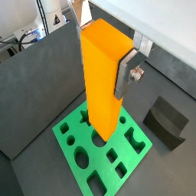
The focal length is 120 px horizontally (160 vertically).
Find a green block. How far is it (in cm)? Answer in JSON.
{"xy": [100, 157], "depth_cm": 34.9}
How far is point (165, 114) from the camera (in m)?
0.465
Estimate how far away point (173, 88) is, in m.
0.535
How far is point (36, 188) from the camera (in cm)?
35.1
